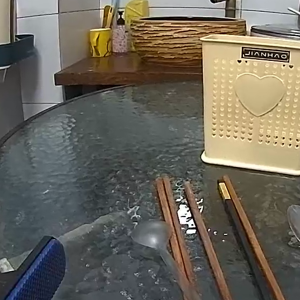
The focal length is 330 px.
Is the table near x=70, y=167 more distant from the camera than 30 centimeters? yes
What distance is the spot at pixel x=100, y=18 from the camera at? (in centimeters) I'd estimate 131.8 centimeters.
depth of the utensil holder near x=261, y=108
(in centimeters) It's 35.5 centimeters away.
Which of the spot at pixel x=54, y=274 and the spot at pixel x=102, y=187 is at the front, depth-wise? The nearer one is the spot at pixel x=54, y=274.
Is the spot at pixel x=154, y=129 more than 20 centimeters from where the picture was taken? yes
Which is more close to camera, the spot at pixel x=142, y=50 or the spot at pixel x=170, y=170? It's the spot at pixel x=170, y=170.
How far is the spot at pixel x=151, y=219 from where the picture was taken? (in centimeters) It's about 31.6 centimeters away.
